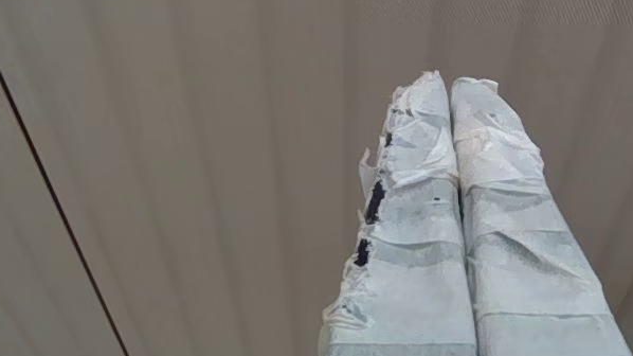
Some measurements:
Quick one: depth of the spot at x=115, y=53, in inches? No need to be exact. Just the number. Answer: 15
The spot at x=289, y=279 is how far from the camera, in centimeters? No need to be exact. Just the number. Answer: 52
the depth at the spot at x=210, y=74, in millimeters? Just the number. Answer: 381
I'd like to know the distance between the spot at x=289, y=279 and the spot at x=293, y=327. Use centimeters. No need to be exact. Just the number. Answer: 7
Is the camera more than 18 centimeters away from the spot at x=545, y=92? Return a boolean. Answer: True
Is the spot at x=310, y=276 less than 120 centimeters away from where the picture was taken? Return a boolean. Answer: True
